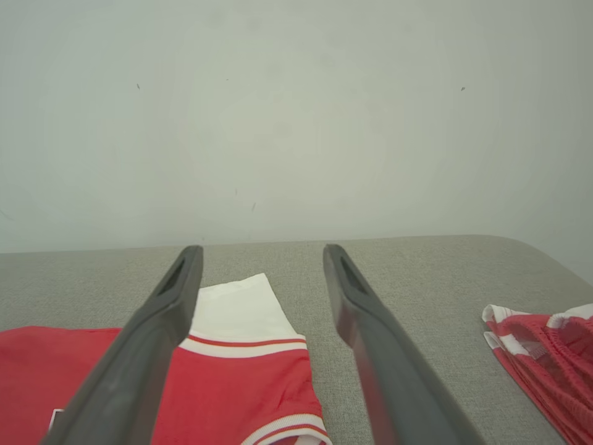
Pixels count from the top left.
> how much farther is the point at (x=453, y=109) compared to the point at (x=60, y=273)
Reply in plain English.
Taking the point at (x=60, y=273) as the reference, the point at (x=453, y=109) is farther away by 0.149 metres.
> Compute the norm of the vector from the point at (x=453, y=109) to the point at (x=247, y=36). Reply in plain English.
Measured in 3D, the distance from the point at (x=453, y=109) to the point at (x=247, y=36) is 0.369 metres.
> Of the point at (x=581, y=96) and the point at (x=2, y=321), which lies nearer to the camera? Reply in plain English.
Looking at the point at (x=581, y=96) and the point at (x=2, y=321), the camera sits closer to the point at (x=2, y=321).
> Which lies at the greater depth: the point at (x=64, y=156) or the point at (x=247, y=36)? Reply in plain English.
When the point at (x=64, y=156) and the point at (x=247, y=36) are compared by camera distance, the farther is the point at (x=64, y=156).
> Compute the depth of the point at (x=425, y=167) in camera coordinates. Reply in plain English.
The point at (x=425, y=167) has a depth from the camera of 0.578 metres.
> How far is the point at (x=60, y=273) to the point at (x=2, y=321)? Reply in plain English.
A straight line from the point at (x=60, y=273) to the point at (x=2, y=321) would be 0.098 metres long.
